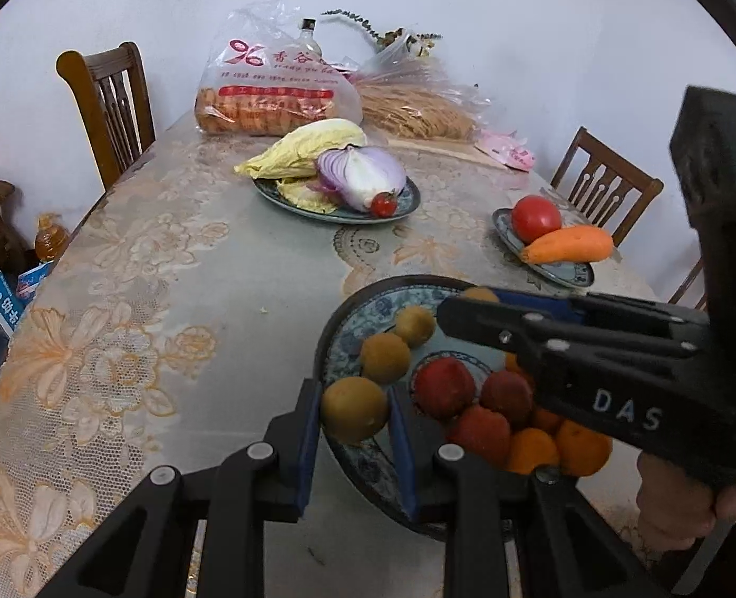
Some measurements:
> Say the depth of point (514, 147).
I'd estimate 59.3 centimetres.
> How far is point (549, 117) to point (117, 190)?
I get 159.9 centimetres.
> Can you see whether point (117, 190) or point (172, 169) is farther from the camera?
Point (172, 169), it's more distant.
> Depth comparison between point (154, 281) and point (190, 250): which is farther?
Point (190, 250).
